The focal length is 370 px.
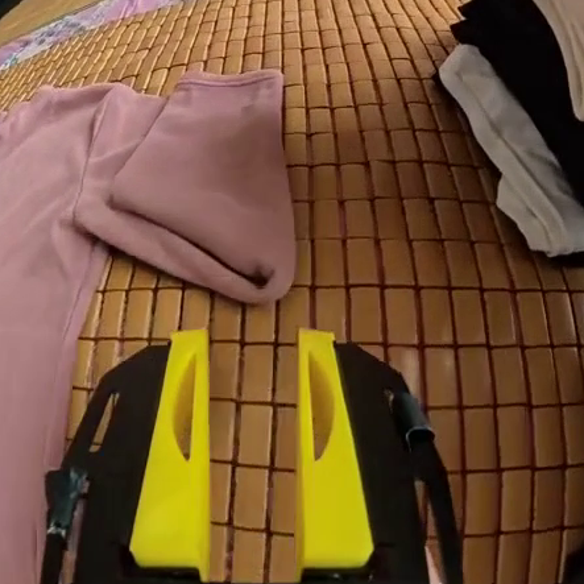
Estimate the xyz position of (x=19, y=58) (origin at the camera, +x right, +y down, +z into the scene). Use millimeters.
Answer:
(-526, -489, 532)

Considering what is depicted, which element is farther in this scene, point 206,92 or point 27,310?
point 206,92

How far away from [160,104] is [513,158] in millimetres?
327

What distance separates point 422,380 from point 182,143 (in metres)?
0.265

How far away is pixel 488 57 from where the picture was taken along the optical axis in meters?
0.255

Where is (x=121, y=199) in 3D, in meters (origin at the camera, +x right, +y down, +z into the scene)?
(-0.136, -0.077, 0.275)

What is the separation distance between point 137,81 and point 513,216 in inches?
16.68

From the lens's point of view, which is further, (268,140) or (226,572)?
(268,140)

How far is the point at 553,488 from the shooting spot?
0.596ft

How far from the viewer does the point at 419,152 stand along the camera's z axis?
0.972 ft

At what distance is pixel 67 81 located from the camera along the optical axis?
1.389 feet

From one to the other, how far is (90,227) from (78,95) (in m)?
0.216

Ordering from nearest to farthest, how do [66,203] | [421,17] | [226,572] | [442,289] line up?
[226,572]
[442,289]
[66,203]
[421,17]

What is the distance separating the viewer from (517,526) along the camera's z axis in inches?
6.91

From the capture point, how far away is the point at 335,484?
0.222 feet

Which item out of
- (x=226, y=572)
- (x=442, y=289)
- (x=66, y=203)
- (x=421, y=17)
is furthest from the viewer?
(x=421, y=17)

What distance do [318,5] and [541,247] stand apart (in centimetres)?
43.0

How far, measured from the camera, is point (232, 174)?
28.2 centimetres

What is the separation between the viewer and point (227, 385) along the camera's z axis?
22.8cm

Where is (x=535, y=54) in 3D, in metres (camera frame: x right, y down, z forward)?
(0.174, -0.168, 0.200)

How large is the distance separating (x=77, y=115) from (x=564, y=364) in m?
0.520

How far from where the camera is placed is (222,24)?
426mm

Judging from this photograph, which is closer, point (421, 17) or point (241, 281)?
point (241, 281)
